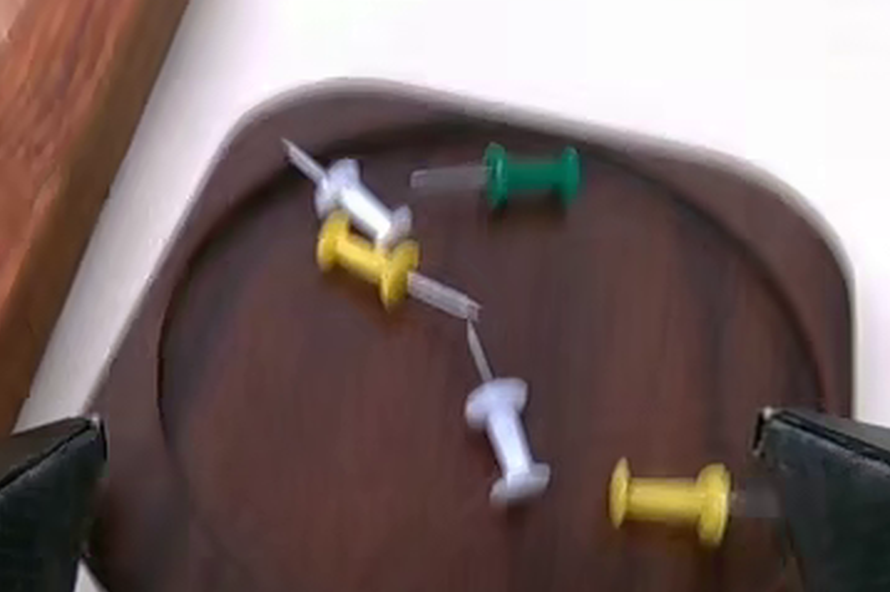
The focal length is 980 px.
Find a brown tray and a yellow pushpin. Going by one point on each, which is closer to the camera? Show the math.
Brown tray: at (302, 531), depth: about 11.2 cm
Yellow pushpin: at (339, 247), depth: about 13.2 cm
Depths: 11.2 < 13.2
Closer to the camera: brown tray
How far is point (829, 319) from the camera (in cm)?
13.1
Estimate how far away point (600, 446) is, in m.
0.121
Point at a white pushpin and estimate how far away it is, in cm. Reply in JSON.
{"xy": [339, 190], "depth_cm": 13.6}
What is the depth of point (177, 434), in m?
0.119
